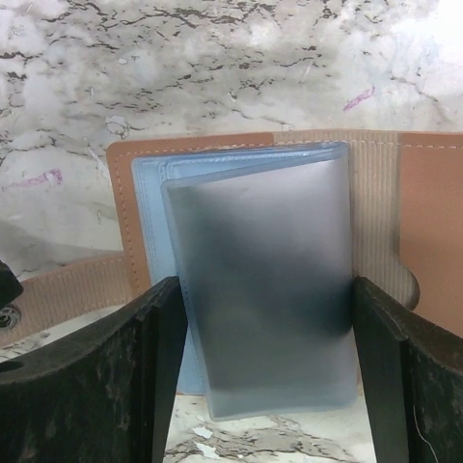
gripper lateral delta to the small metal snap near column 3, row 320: left: 9.4 cm
